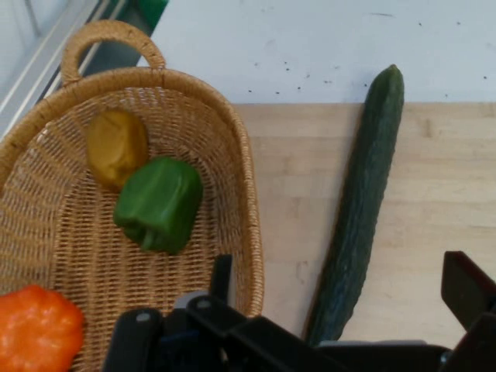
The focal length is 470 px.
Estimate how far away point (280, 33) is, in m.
0.617
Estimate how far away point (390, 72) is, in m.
0.480
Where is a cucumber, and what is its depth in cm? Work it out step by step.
Pixel: (339, 284)
Edge pixels: (340, 202), (378, 212)
Apparent size = √((378 - 340)² + (212 - 202)²) = 39 px
True size ≈ 3.5 cm
Depth = focal length × true size / apparent size = 470 × 3.5 / 39 = 42.2 cm
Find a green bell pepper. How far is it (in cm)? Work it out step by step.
Pixel: (159, 199)
Edge pixels: (144, 250), (171, 159)
Apparent size = √((171 - 144)² + (250 - 159)²) = 95 px
True size ≈ 8.8 cm
Depth = focal length × true size / apparent size = 470 × 8.8 / 95 = 43.5 cm
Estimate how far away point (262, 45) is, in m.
0.612
